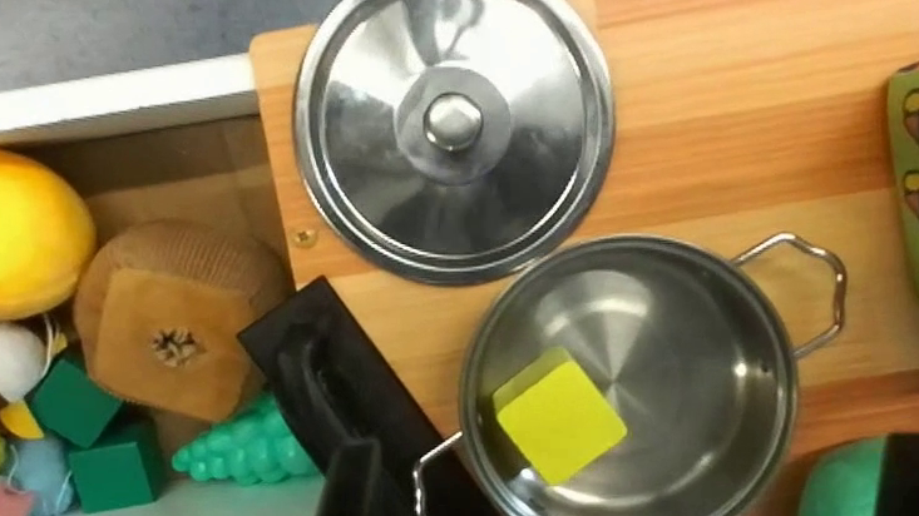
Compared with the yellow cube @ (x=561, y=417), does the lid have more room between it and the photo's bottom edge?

Yes.

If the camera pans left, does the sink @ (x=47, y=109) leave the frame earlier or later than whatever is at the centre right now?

Later.

